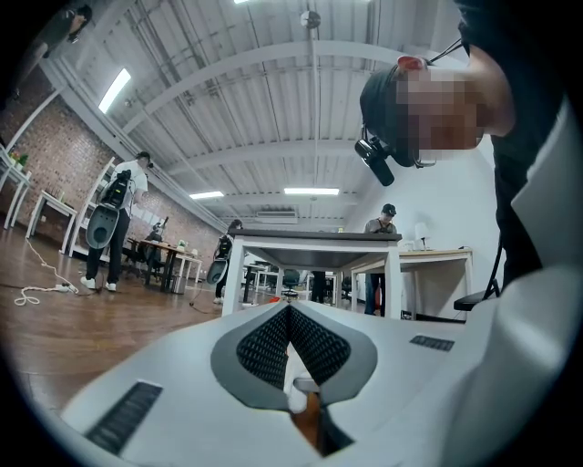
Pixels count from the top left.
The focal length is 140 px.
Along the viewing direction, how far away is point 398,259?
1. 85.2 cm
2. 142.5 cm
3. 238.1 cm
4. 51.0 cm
4
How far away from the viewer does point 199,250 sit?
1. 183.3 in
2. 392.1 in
1
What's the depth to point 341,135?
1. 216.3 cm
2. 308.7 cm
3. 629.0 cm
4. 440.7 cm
1
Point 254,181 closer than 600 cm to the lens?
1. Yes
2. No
1
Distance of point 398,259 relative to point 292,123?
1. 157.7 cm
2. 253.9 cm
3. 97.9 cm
2
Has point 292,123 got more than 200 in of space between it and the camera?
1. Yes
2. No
2
